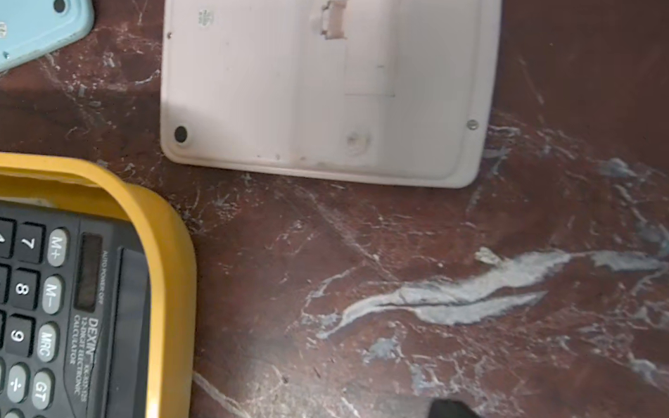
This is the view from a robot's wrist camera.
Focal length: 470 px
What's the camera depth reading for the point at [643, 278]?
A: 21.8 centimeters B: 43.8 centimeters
A
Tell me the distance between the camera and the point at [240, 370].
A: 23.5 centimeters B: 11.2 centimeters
A
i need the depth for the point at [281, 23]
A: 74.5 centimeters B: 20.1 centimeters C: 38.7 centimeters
B
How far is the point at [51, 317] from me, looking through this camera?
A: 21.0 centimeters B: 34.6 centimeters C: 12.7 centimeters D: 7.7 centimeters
A
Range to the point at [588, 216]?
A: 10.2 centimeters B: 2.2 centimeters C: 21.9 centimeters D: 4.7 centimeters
C
